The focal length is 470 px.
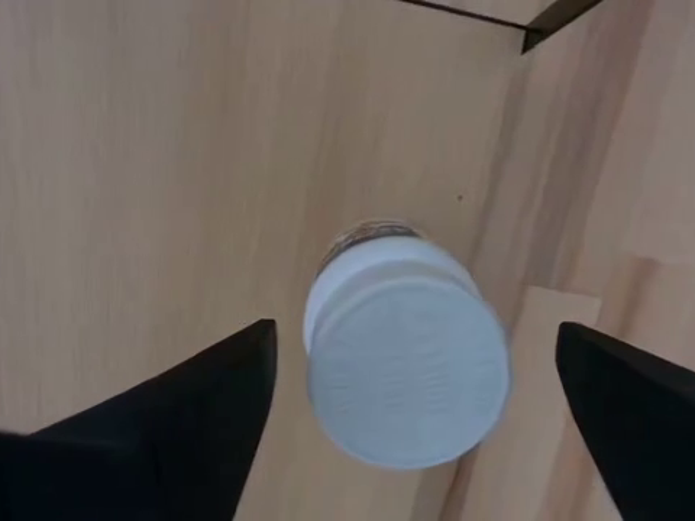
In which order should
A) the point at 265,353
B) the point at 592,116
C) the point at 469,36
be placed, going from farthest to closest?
the point at 592,116 → the point at 469,36 → the point at 265,353

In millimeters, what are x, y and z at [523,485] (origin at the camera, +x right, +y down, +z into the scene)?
(99, 127, 255)

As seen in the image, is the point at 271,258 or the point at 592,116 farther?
the point at 592,116

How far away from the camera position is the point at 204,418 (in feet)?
0.235

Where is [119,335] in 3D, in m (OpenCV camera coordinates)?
(-0.090, 0.030, 0.193)

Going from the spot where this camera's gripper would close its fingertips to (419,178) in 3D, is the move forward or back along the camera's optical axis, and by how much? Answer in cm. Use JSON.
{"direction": "forward", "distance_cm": 7.4}

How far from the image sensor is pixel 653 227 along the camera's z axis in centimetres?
22.8

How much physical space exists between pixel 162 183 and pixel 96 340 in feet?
0.227

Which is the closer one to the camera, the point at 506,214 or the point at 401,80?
the point at 401,80

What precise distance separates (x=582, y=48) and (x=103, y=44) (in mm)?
204

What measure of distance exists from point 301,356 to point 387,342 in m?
0.108

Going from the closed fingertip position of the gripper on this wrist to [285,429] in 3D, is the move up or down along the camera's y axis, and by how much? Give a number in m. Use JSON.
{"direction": "down", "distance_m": 0.052}

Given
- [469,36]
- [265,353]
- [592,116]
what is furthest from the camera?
[592,116]

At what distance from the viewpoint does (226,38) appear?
173 millimetres

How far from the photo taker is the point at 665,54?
21.4 cm

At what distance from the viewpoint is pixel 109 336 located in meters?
0.193

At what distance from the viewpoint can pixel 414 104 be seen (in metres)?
0.177

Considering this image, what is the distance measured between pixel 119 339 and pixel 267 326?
0.388 ft

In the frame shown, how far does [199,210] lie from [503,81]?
12.6cm

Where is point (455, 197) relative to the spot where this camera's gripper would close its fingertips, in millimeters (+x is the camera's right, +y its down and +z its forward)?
(24, -45, 75)

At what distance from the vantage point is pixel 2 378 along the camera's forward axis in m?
0.196

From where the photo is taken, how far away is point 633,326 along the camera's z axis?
238mm

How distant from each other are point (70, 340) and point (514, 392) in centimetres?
21.0

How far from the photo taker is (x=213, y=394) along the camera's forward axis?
7.4 cm

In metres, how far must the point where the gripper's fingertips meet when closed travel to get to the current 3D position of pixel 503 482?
0.193

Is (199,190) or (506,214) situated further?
(506,214)

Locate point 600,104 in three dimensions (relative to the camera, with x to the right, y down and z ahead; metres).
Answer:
(0.123, -0.076, 0.219)
